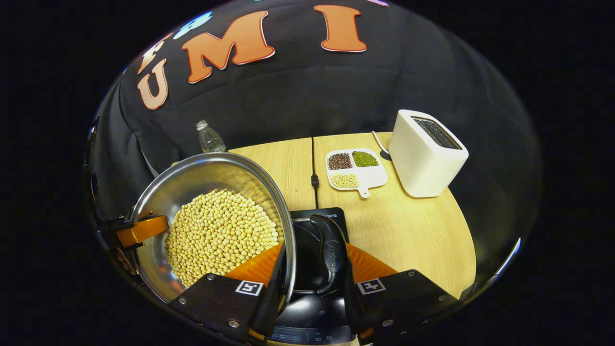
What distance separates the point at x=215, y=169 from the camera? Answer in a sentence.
The estimated depth of the point at x=215, y=169 from the camera is 0.194 m.
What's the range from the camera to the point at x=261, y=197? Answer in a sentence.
In this image, the depth of the point at x=261, y=197 is roughly 0.192 m.
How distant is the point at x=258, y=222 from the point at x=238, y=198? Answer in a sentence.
The Euclidean distance from the point at x=238, y=198 to the point at x=258, y=222 measures 0.057 m.
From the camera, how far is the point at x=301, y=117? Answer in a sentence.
The point at x=301, y=117 is at a depth of 0.532 m.
